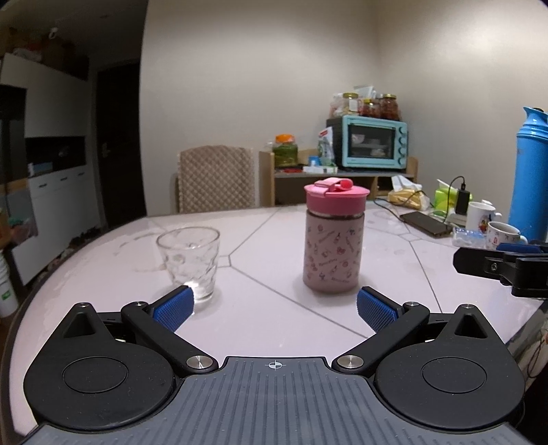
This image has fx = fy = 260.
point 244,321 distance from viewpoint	0.29m
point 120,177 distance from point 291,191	2.29m
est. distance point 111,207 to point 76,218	0.62m
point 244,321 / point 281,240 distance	0.27m
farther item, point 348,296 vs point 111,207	point 111,207
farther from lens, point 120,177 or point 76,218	point 120,177
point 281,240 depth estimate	0.55m
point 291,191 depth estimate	1.50m
